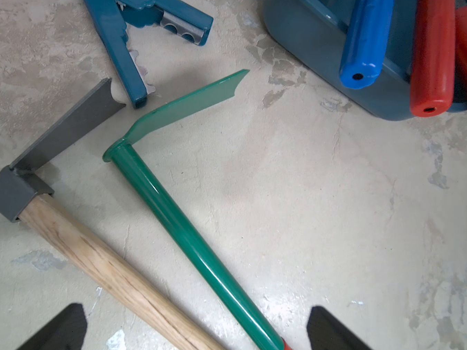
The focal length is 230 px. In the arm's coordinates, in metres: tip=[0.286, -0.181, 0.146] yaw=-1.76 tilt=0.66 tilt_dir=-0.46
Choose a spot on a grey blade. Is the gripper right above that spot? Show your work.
Grey blade: pixel (93, 110)
Going straight down, the gripper lands at: (172, 266)
Offset right in the image ≈ -0.070 m
Offset up in the image ≈ 0.123 m
Image right, in the arm's axes = (cos(yaw), sin(yaw)) = (cos(-1.76), sin(-1.76)) = (-0.188, -0.982)
Image up, in the arm's axes = (-sin(yaw), cos(yaw)) = (0.982, -0.188)
Move = offset right × image right + offset up × image up = -0.070 × (-0.188, -0.982) + 0.123 × (0.982, -0.188) = (0.134, 0.046) m
New position = tip + move = (0.286, -0.181) + (0.134, 0.046) = (0.420, -0.135) m
Length of the move = √(0.134² + 0.046²) = 0.142 m
Lined up (within 0.02 m)? 0.142 ≥ 0.02, so no
